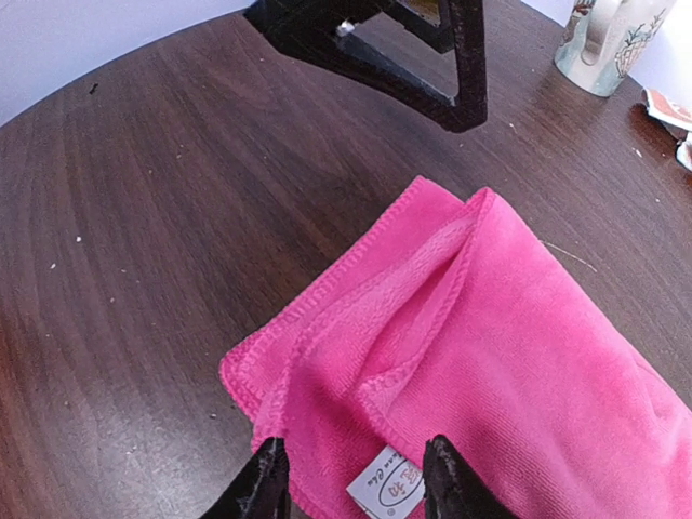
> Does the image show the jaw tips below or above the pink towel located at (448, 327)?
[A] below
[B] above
[A]
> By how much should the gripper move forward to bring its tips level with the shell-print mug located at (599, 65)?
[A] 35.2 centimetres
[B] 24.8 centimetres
[B]
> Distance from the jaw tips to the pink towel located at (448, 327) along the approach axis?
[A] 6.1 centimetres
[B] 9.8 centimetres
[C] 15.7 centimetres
[A]
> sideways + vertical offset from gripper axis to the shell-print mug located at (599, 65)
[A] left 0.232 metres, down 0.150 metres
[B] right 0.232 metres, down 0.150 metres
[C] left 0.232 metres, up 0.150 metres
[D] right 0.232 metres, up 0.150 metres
[D]
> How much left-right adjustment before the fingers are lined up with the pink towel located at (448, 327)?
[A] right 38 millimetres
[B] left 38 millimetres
[A]
